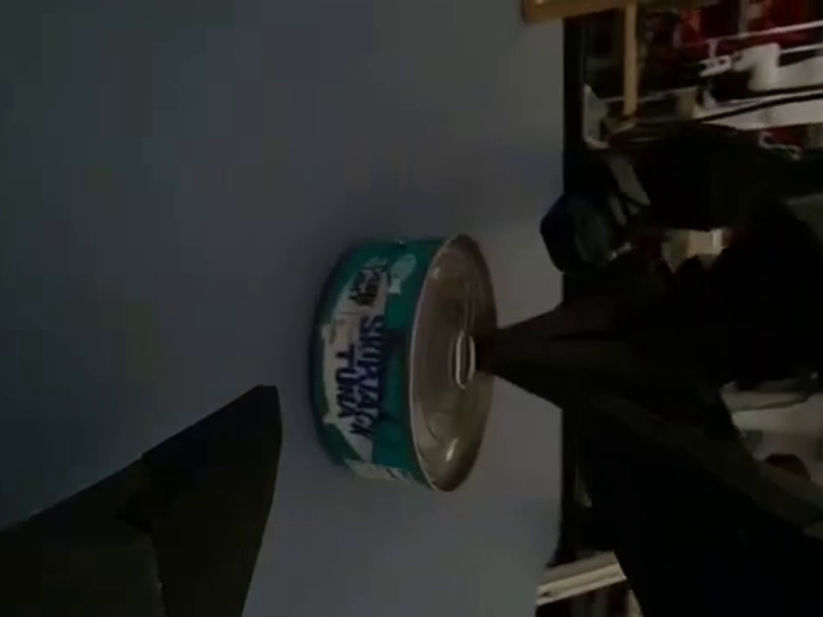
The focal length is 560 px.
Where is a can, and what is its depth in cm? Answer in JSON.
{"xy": [400, 391], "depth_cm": 17.4}
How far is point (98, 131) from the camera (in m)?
0.112
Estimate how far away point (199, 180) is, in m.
0.136
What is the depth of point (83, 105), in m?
0.109
